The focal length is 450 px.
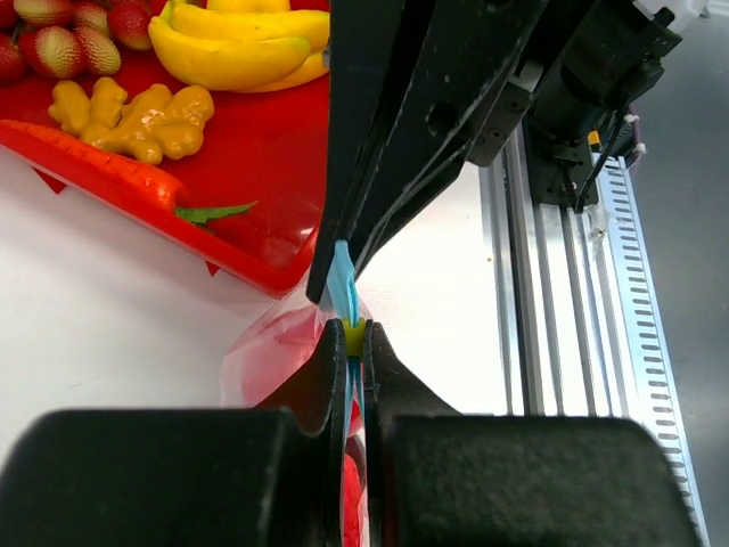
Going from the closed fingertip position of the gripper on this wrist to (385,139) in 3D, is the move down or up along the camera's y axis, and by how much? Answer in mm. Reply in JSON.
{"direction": "up", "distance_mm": 59}

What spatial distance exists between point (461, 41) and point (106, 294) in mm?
335

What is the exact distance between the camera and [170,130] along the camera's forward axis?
37.2cm

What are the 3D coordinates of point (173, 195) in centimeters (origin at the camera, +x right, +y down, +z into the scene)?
(-14.7, -6.3, 33.8)

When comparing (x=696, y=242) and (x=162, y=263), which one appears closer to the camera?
(x=162, y=263)

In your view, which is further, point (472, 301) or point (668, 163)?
point (668, 163)

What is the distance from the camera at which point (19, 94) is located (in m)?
0.382

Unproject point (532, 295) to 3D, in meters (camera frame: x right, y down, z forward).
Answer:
(0.151, 0.016, 0.402)

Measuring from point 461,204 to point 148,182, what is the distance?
0.896ft

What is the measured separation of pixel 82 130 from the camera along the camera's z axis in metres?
0.364

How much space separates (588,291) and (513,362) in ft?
0.355

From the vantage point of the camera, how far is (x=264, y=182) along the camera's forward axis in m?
0.395

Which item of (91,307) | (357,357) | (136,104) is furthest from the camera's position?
(136,104)

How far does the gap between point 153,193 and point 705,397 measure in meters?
0.498

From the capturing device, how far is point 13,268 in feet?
1.106

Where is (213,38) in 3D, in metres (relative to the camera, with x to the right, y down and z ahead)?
(-0.127, -0.200, 0.367)

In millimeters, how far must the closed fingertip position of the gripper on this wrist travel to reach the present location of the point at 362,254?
27

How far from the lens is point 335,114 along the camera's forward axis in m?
0.127

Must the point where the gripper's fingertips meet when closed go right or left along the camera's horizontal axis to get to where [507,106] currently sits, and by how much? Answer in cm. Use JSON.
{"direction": "right", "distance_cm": 4.7}

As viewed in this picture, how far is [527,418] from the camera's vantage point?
0.109 feet

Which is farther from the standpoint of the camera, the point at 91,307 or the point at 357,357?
the point at 91,307

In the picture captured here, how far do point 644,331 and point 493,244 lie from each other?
0.524ft

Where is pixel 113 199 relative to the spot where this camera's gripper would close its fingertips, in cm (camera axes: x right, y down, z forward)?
(-16.5, -7.0, 14.1)

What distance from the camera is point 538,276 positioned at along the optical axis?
1.352 ft

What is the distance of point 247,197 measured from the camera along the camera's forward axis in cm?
38.7

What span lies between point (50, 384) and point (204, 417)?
1.168 ft

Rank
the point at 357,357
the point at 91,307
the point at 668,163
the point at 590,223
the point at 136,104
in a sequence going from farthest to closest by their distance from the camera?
the point at 668,163 > the point at 590,223 > the point at 136,104 > the point at 91,307 > the point at 357,357
